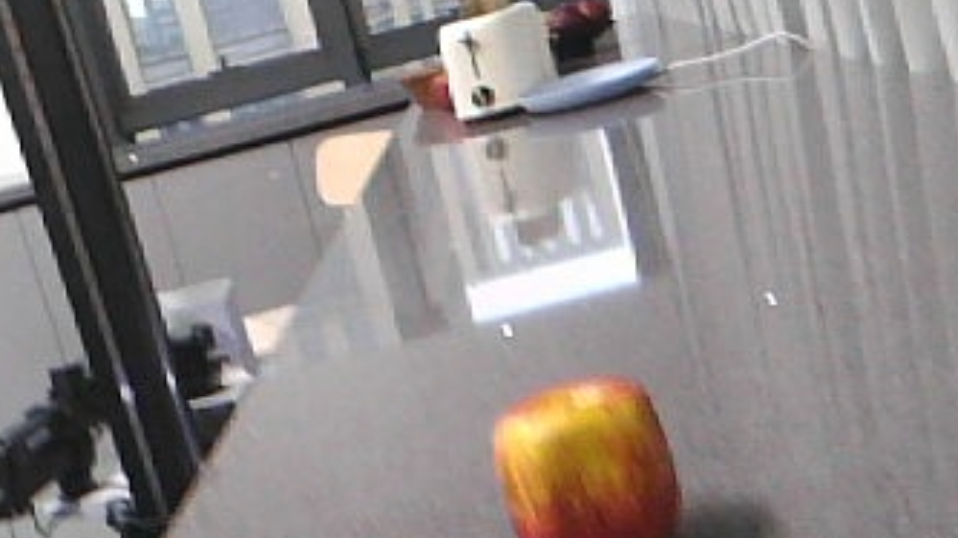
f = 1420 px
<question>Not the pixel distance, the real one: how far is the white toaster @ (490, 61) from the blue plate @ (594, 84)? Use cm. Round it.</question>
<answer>20</answer>
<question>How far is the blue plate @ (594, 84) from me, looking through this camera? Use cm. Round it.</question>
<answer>214</answer>
